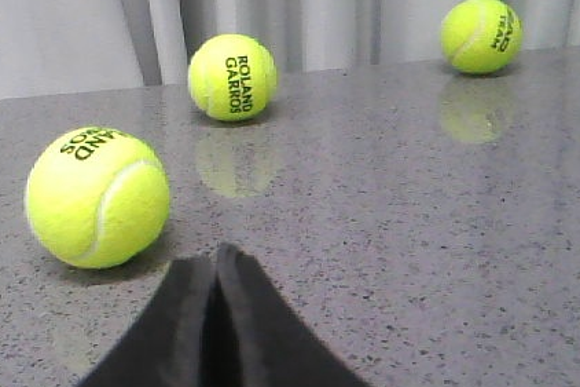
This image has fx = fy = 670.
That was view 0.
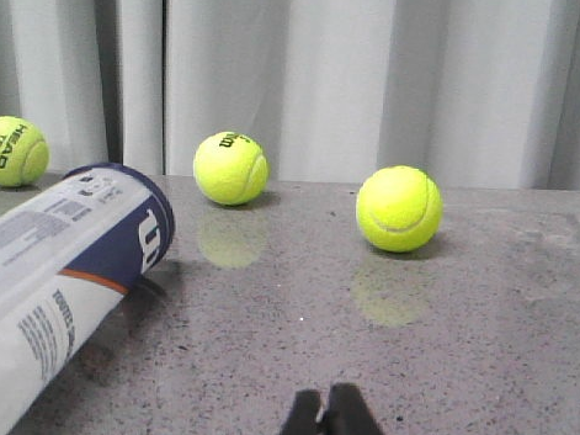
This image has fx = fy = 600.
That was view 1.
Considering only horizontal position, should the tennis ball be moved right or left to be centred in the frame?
left
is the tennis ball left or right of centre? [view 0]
left
